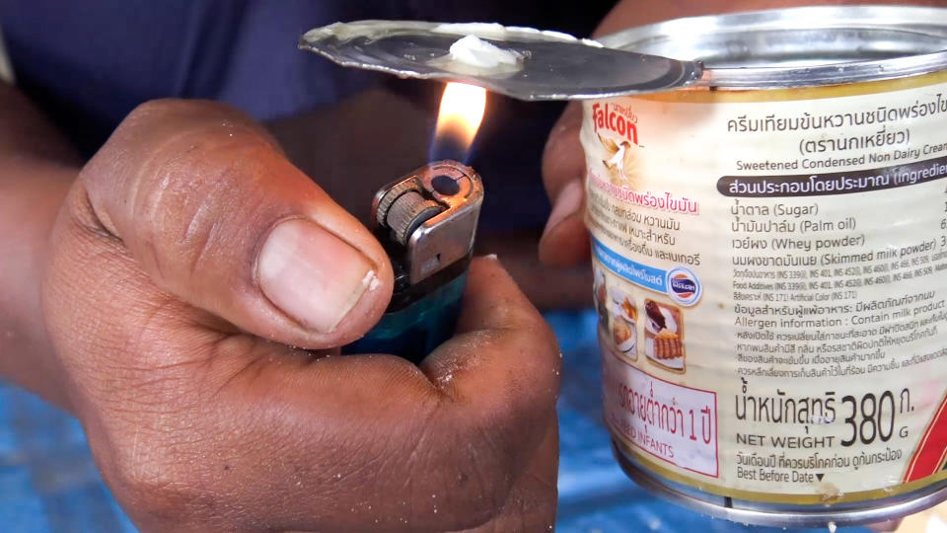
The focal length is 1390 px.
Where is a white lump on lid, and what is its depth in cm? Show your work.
Position in the image: (481, 53)
Edges: (450, 48), (522, 59)
Size in the image = √((522 - 450)² + (59 - 48)²) = 73 px
Physical size ≈ 1.3 cm
Distance from the camera = focal length × physical size / size in the image = 1390 × 1.3 / 73 = 24.8 cm
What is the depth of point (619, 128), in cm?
27.3
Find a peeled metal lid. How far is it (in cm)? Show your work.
Position in the image: (497, 59)
Edges: (302, 38), (698, 77)
Size in the image = √((698 - 302)² + (77 - 38)²) = 398 px
Physical size ≈ 7.0 cm
Distance from the camera = focal length × physical size / size in the image = 1390 × 7.0 / 398 = 24.4 cm
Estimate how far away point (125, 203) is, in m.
0.270
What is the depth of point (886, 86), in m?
0.253
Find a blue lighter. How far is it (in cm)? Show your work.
Position in the image: (425, 257)
Edges: (403, 355), (443, 162)
Size in the image = √((443 - 403)² + (355 - 162)²) = 197 px
Physical size ≈ 3.7 cm
Distance from the camera = focal length × physical size / size in the image = 1390 × 3.7 / 197 = 26.1 cm
